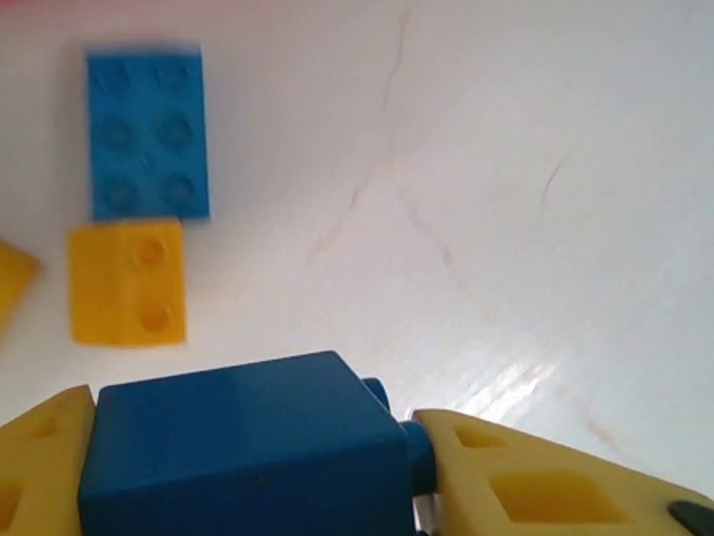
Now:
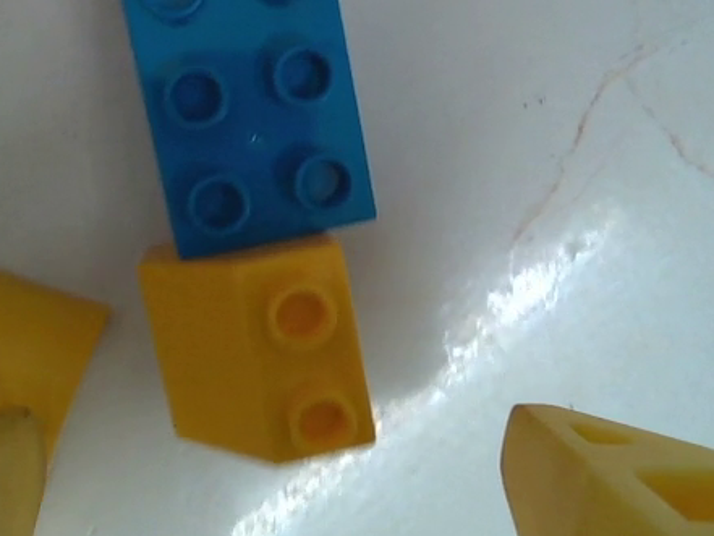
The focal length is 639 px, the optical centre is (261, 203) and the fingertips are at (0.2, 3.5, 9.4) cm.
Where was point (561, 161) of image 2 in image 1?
[341, 216]
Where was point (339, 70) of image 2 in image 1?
[197, 131]
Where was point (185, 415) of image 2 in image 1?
[79, 321]
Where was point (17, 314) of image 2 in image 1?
out of view
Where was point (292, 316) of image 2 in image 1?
[146, 253]
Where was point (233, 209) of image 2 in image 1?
[127, 198]
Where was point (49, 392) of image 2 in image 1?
out of view
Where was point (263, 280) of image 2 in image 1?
[133, 232]
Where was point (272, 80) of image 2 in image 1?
[161, 132]
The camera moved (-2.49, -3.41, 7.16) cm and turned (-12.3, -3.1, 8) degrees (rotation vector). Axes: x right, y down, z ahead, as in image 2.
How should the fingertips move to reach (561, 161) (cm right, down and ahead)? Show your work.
Match in image 1: (341, 216)
Lens distortion: small
With the camera's turn undone = (341, 216) rotated by (12.3, 3.1, -8) degrees = (370, 63)
Disparity in x = 370 - 561 = -191 px
Pixels from centre = 370 - 261 = 109 px
Depth = (focal length * move right - pixels from centre * move ahead) / disparity = (639 * (-2.49) - 109 * 7.16) / (-191) = (-1591.11 - 780.44) / (-191) = -2371.55 / (-191) = 12.4 cm
Right of the camera = (x - centre x) * depth / focal length = (561 - 261) * 12.4 / 639 = 5.8 cm
Down from the camera = (y - centre y) * depth / focal length = (161 - 203) * 12.4 / 639 = -0.8 cm
Offset = (right, down, depth) - fingertips = (5.8, -0.8, 12.4) - (0.2, 3.5, 9.4) = (5.6, -4.3, 3.0) cm
Between the fingers? no
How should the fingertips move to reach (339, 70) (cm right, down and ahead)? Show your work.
Match in image 1: (197, 131)
Lens distortion: small
With the camera's turn undone = (197, 131) rotated by (12.3, 3.1, -8) degrees = (210, -5)
Disparity in x = 210 - 339 = -129 px
Pixels from centre = 210 - 261 = -51 px
Depth = (focal length * move right - pixels from centre * move ahead) / disparity = (639 * (-2.49) - (-51) * 7.16) / (-129) = (-1591.11 - (-365.16)) / (-129) = -1225.95 / (-129) = 9.5 cm
Right of the camera = (x - centre x) * depth / focal length = (339 - 261) * 9.5 / 639 = 1.2 cm
Down from the camera = (y - centre y) * depth / focal length = (70 - 203) * 9.5 / 639 = -2.0 cm
Offset = (right, down, depth) - fingertips = (1.2, -2.0, 9.5) - (0.2, 3.5, 9.4) = (1.0, -5.5, 0.1) cm
Between the fingers? no
